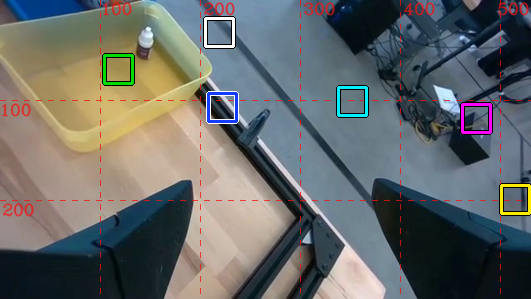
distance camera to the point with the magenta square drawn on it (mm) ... 2765
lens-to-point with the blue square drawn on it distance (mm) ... 392
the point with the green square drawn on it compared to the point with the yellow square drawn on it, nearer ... point with the green square drawn on it
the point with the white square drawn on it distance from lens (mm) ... 1728
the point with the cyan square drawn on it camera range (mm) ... 2100
